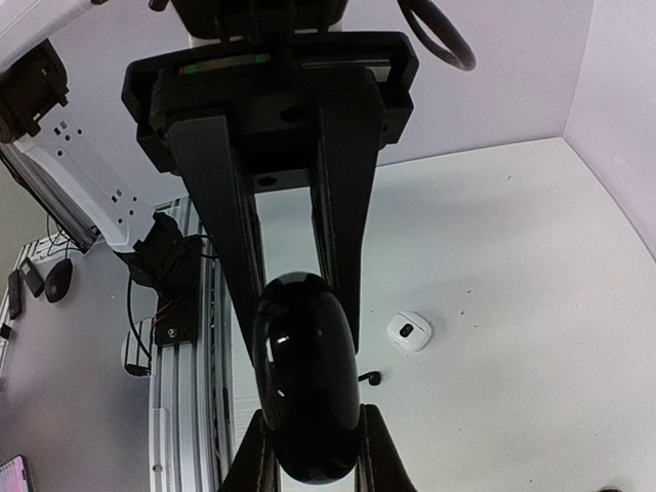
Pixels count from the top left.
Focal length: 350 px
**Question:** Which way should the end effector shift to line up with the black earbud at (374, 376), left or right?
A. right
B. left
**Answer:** A

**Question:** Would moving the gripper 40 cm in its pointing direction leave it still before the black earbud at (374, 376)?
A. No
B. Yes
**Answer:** A

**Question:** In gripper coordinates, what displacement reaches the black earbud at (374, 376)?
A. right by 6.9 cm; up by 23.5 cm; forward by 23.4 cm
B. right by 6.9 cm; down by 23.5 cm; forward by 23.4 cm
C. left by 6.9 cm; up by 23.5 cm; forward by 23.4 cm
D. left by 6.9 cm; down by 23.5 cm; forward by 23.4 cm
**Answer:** B

